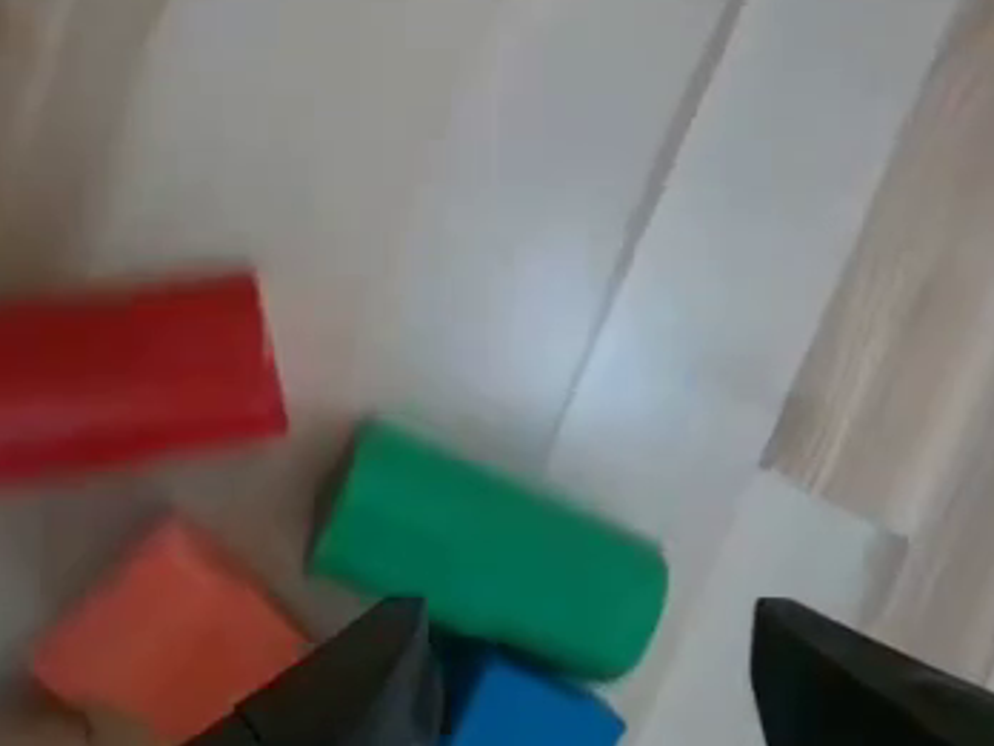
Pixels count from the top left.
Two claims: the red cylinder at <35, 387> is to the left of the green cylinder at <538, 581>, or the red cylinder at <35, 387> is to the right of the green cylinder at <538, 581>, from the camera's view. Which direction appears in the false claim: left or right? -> right
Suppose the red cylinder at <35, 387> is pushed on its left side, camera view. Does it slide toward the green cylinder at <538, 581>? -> yes
